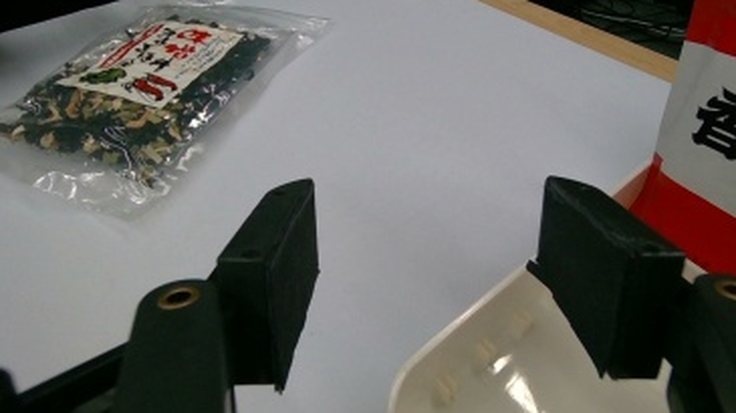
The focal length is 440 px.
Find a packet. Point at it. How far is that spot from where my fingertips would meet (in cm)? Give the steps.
Where the fingertips would meet: at (427, 205), depth ≈ 11.2 cm
Packet: at (97, 133), depth ≈ 30.9 cm
Forward = object depth − fingertip depth = 30.9 − 11.2 = 19.7 cm
Right of the fingertips ≈ -21.8 cm
Down from the fingertips ≈ -3.9 cm
Straight-line distance = √(forward² + right² + down²) = √(19.7² + (-21.8)² + (-3.9)²) = 29.6 cm
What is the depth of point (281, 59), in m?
0.40
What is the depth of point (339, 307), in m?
0.24
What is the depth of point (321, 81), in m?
0.38
